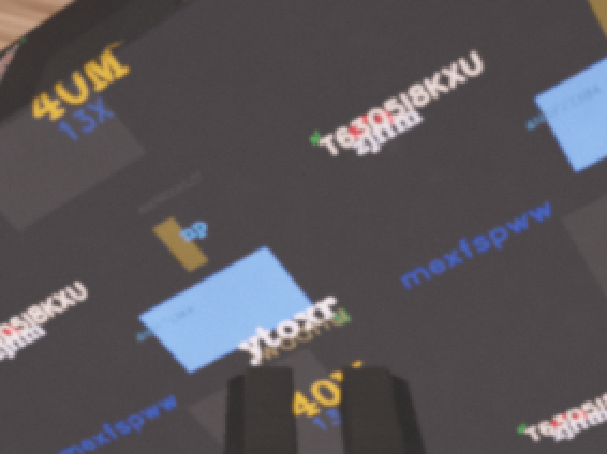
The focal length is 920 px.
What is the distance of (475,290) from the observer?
18.1cm

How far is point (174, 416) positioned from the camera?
0.194m

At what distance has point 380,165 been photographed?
0.164 meters

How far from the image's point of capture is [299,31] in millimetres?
149

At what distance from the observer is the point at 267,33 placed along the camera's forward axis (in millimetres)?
149

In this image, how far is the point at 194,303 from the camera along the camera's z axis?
0.585 feet

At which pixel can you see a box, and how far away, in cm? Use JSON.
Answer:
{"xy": [400, 157], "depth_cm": 16.4}

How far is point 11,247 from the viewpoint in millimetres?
168
